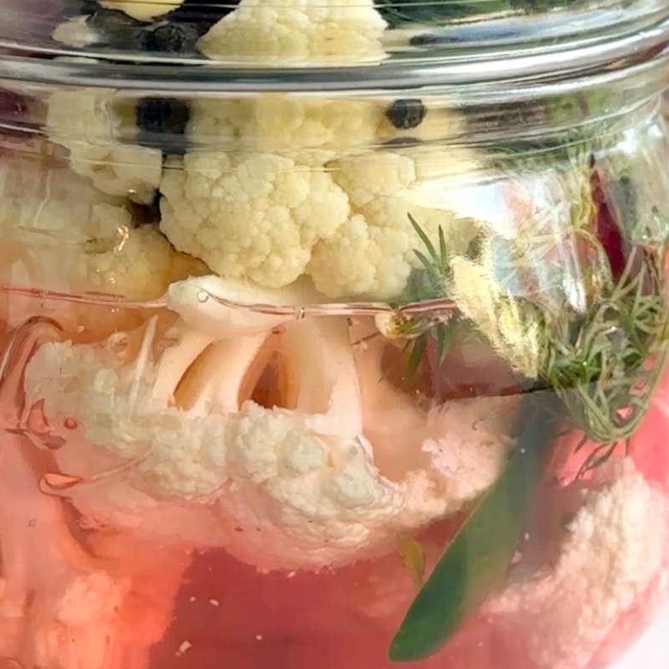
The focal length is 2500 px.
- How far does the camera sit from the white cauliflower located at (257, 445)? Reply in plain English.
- Seen from the camera, the white cauliflower located at (257, 445) lies at a depth of 0.29 m.
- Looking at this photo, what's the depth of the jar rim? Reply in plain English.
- The range from the camera to the jar rim is 0.30 m.
